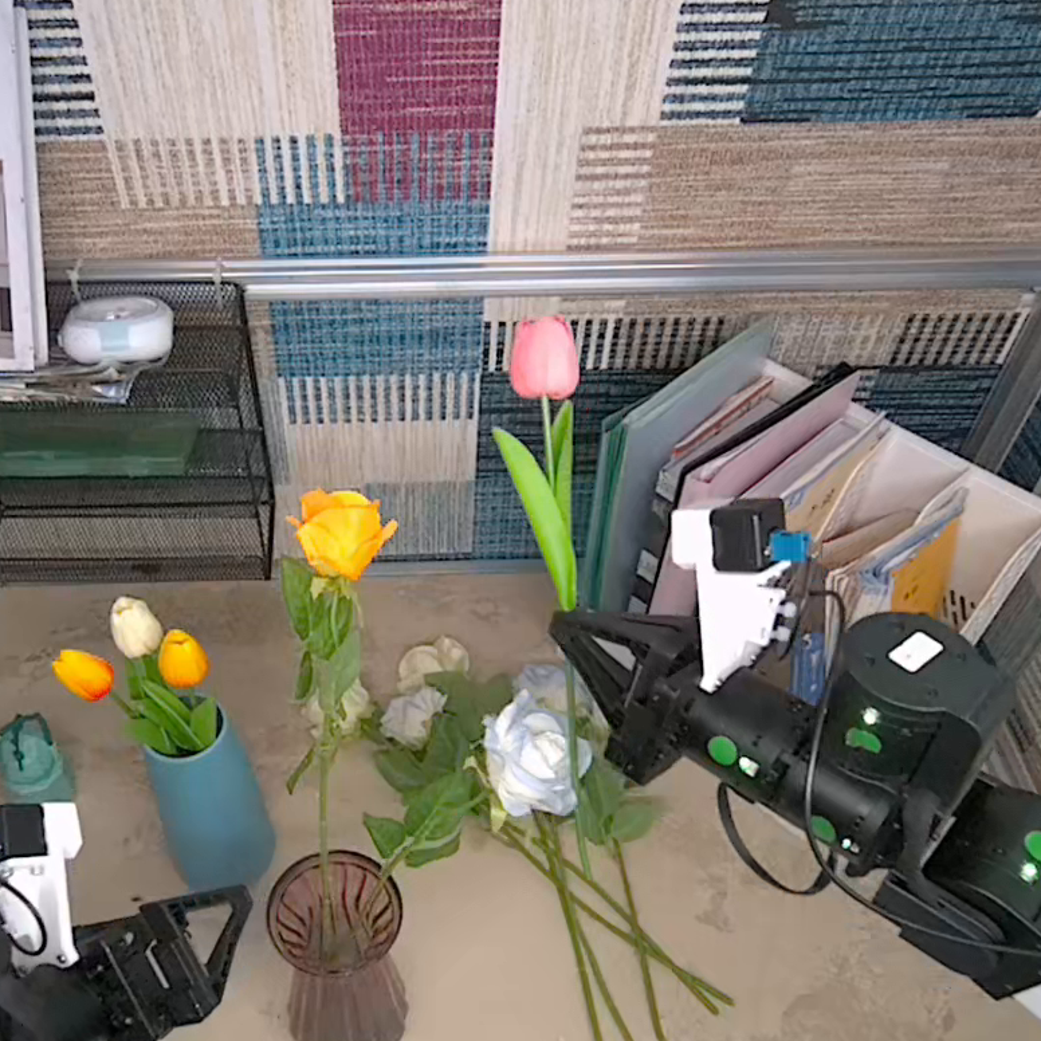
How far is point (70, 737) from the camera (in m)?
1.08
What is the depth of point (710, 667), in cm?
50.7
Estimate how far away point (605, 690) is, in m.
0.57
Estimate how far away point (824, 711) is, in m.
0.45
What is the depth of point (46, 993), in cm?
53.1
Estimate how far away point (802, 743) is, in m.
0.48
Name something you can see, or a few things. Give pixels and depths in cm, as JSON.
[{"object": "orange red tulip", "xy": [90, 676], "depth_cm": 74.3}, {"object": "white tulip", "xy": [136, 629], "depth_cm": 74.6}, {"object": "yellow orange tulip", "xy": [183, 660], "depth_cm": 72.2}]
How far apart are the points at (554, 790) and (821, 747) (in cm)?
19.3
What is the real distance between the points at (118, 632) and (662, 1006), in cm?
56.4
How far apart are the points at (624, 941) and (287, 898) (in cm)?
35.0
